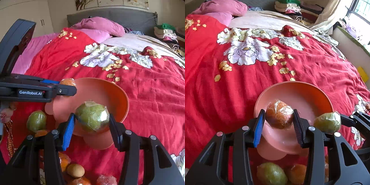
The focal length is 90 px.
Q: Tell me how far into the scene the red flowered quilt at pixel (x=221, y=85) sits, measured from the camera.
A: The distance between the lens and the red flowered quilt at pixel (x=221, y=85) is 14.9 cm.
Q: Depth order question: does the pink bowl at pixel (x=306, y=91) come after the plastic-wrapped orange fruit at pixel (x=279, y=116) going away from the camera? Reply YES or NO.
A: YES
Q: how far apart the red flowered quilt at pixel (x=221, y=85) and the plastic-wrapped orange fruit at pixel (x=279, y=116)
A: Straight-line distance, the red flowered quilt at pixel (x=221, y=85) to the plastic-wrapped orange fruit at pixel (x=279, y=116): 13.0 cm.
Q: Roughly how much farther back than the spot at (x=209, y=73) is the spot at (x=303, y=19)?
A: The spot at (x=303, y=19) sits deeper in the scene than the spot at (x=209, y=73), by 95.8 cm.
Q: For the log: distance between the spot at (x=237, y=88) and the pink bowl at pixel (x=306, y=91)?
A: The direct distance between the spot at (x=237, y=88) and the pink bowl at pixel (x=306, y=91) works out to 14.3 cm.
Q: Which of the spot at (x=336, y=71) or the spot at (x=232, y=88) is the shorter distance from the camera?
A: Between the spot at (x=336, y=71) and the spot at (x=232, y=88), the one that comes first in depth is the spot at (x=232, y=88).
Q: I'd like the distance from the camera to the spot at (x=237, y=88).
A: The spot at (x=237, y=88) sits 15.5 cm from the camera.
